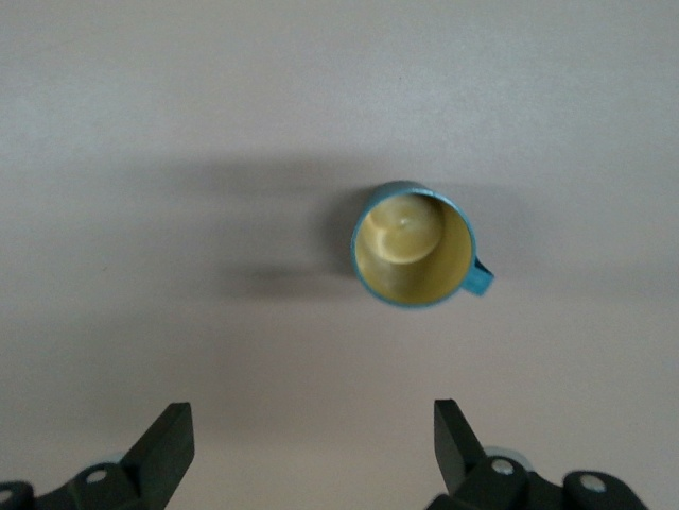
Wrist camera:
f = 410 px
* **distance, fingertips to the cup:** 8.8 inches
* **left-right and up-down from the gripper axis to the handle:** right 4.4 inches and up 1.0 inches
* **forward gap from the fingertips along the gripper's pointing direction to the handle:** 5.6 inches
